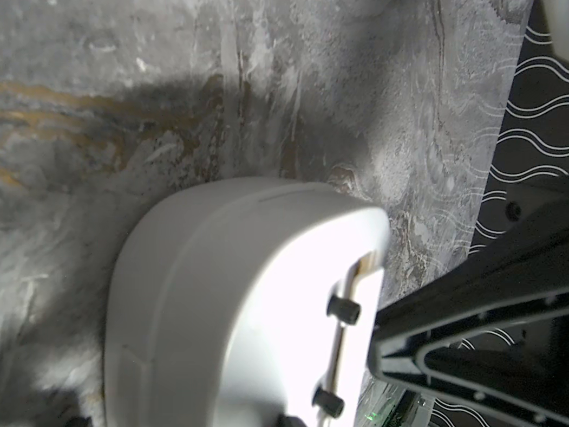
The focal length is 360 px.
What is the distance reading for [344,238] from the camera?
0.097 m

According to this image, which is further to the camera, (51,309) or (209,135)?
(209,135)

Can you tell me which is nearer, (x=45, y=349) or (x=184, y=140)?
(x=45, y=349)

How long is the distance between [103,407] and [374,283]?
89 millimetres

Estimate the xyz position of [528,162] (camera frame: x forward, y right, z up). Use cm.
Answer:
(61.0, 31.6, 6.1)

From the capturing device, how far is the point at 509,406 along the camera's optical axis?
0.539 ft

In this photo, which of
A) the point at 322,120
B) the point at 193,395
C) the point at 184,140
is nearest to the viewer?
the point at 193,395

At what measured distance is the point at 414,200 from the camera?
0.295 metres

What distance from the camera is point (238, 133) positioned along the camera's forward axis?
111 mm

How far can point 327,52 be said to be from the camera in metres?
0.144

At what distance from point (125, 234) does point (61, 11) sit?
4.6 cm

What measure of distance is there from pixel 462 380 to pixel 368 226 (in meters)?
0.088

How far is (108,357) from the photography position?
0.082m

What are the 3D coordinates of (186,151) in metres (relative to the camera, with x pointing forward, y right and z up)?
(0.095, -0.026, 0.015)

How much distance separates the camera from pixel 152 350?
7.0 cm

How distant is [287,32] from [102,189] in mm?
77

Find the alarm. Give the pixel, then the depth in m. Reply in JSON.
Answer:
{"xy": [208, 321], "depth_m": 0.067}

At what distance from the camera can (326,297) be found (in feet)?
0.316
